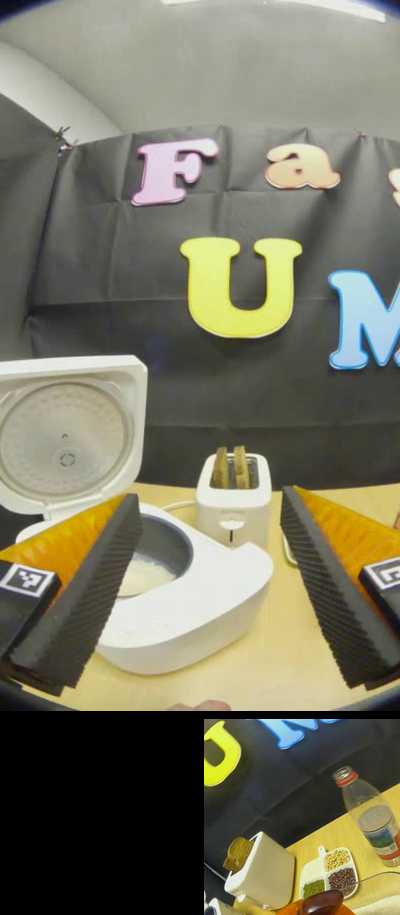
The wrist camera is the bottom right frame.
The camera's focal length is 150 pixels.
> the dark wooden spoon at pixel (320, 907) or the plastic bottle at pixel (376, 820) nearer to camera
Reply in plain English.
The dark wooden spoon is nearer.
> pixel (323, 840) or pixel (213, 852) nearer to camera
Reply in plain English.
Pixel (323, 840) is nearer.
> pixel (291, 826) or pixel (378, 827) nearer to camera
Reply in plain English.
Pixel (378, 827) is nearer.
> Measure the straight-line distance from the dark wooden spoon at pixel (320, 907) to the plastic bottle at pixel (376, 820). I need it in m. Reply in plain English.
Roughly 0.156 m.
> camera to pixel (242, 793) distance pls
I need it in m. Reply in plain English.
0.591 m or so.
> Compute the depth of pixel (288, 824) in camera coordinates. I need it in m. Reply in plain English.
0.645 m from the camera.
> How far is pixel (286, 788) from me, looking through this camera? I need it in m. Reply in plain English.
About 0.572 m.
